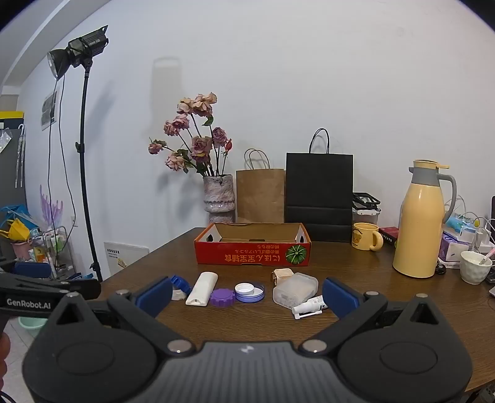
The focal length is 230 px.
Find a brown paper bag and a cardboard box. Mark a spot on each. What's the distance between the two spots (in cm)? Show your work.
Brown paper bag: pixel (260, 188), depth ≈ 91.8 cm
Cardboard box: pixel (284, 244), depth ≈ 61.7 cm
Gap across the image ≈ 20.3 cm
Depth gap = 91.8 - 61.7 = 30.1 cm
Distance = sqrt(gap across the image^2 + depth gap^2) = sqrt(20.3^2 + 30.1^2) = 36.3 cm
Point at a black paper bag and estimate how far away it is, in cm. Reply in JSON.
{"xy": [318, 181], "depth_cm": 80.2}
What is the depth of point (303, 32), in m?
0.741
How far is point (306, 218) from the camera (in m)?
0.841
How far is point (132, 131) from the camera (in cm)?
109.2
